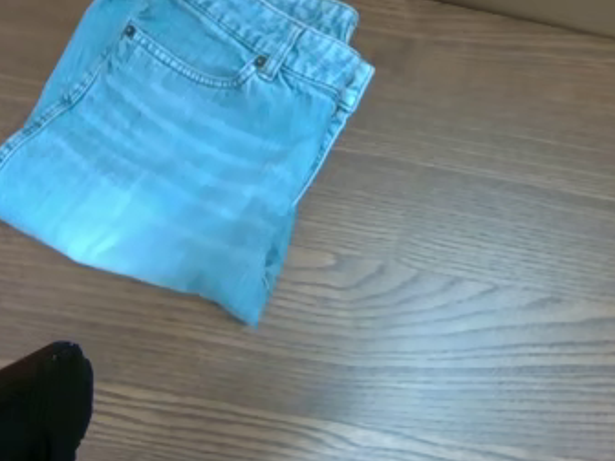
How far left or right of the fingertips is the denim shorts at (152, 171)? [centimeters] Answer: About 17.0 centimetres to the left, I think.
From where this photo was taken, how far away is the denim shorts? [centimeters] Answer: 45.1 centimetres or so.
